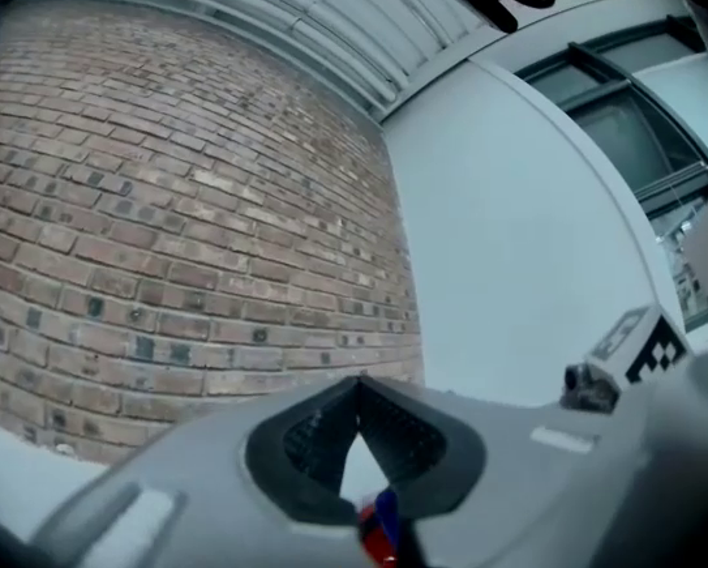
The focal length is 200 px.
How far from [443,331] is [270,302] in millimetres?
752

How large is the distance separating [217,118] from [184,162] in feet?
0.827

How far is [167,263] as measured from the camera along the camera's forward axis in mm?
323

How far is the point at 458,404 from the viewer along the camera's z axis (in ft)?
0.221

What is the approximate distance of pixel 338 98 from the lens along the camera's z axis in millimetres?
1116

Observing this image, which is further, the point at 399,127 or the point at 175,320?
the point at 399,127

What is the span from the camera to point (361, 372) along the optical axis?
0.615 m

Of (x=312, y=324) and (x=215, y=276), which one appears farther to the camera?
(x=312, y=324)

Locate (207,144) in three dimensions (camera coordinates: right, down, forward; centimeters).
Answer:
(-43.9, -42.2, 42.9)

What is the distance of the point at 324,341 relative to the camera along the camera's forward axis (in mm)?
552

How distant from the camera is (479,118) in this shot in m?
0.863

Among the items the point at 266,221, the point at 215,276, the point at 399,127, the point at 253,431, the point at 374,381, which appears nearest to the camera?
the point at 253,431

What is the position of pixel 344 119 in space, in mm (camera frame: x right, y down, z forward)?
(-53, -1087, 1065)

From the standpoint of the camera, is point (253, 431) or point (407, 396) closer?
point (253, 431)

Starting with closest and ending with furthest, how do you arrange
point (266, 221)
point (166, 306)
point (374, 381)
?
point (374, 381)
point (166, 306)
point (266, 221)

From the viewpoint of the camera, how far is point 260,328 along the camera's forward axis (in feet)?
1.438

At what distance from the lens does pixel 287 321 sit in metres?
0.492

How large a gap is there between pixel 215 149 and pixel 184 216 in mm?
260

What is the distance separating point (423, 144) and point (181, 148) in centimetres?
137.5

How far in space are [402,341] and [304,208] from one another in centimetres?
65.2

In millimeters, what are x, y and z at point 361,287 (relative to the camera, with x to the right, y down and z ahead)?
(29, 15, 725)

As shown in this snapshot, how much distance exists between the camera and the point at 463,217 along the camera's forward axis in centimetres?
88.8

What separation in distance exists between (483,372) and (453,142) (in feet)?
4.173
